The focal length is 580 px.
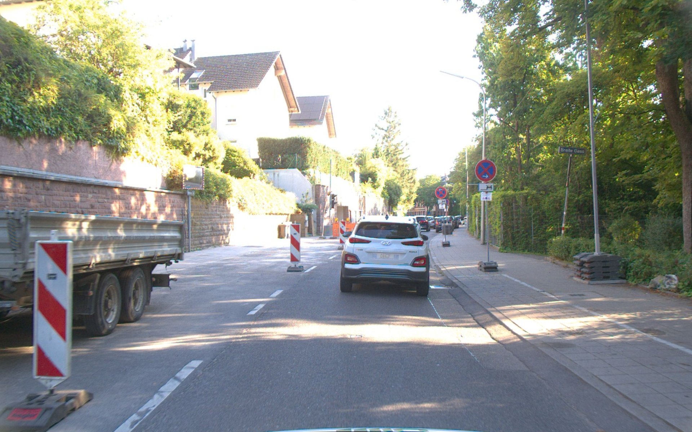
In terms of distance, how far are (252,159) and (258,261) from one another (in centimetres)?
2607

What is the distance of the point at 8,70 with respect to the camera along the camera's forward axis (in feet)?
44.9

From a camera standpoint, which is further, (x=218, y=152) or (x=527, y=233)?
(x=218, y=152)

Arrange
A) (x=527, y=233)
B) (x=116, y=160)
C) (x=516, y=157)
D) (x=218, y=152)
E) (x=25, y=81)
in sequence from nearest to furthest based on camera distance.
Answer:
(x=25, y=81) < (x=116, y=160) < (x=527, y=233) < (x=516, y=157) < (x=218, y=152)

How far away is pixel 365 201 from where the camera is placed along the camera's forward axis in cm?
6621

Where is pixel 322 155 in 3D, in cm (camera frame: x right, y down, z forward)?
(-254, -478, 5101)

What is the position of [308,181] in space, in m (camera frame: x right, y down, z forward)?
(-3.46, -2.35, 46.34)

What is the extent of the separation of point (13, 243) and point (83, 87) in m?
13.9

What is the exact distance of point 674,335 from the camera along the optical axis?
7046 millimetres

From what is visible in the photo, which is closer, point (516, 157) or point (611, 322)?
point (611, 322)

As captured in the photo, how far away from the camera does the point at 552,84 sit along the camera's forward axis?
1051 inches

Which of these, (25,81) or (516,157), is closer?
(25,81)

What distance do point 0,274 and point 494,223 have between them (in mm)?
25223

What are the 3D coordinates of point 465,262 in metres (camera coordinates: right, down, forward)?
(3.61, 1.53, 18.46)

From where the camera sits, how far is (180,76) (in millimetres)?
21873

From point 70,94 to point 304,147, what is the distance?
3122 cm

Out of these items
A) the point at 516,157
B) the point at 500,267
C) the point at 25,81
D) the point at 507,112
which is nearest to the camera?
the point at 25,81

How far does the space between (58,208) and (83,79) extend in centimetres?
476

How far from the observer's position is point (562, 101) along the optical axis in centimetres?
2543

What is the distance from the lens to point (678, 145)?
13.6 meters

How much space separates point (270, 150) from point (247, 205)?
17267 mm

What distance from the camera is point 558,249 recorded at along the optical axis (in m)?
17.6

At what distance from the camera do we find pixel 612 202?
24.6 m
